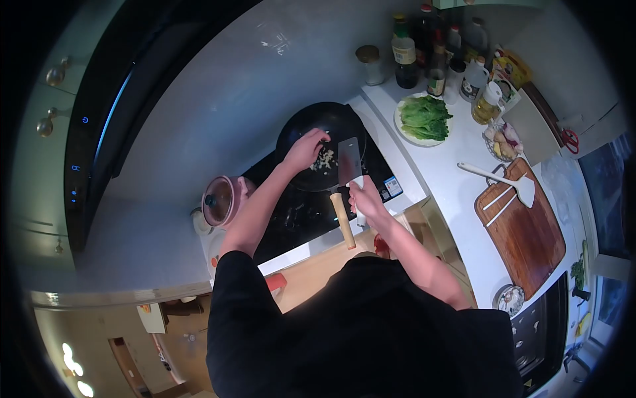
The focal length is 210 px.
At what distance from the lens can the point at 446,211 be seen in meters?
0.559

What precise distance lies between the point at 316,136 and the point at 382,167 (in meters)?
0.314

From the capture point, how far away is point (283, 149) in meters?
0.696

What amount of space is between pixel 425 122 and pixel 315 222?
0.533m

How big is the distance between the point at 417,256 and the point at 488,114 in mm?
560

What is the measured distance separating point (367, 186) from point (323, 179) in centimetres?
25.3

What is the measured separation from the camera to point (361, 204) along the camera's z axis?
443 millimetres

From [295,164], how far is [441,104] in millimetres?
532

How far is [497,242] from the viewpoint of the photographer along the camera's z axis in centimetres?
45.2

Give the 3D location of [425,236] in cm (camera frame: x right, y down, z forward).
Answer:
(71.5, 20.3, 128.0)

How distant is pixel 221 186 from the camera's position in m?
0.678

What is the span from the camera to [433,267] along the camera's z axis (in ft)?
1.139

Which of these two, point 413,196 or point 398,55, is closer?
point 398,55

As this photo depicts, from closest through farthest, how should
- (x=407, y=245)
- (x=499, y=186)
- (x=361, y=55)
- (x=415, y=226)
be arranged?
1. (x=407, y=245)
2. (x=499, y=186)
3. (x=361, y=55)
4. (x=415, y=226)

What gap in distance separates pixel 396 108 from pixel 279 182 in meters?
0.466

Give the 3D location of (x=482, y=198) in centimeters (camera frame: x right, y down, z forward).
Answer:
(49.3, -2.8, 48.9)

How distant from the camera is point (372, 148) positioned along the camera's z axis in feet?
2.420

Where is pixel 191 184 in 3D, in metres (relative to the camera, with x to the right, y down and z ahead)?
(-0.641, -0.112, 0.852)

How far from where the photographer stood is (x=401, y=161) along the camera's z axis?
69.6cm

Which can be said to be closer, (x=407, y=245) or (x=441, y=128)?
(x=407, y=245)

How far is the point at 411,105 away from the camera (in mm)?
560

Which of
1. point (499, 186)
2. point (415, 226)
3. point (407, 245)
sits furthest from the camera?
point (415, 226)

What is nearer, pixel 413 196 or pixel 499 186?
pixel 499 186
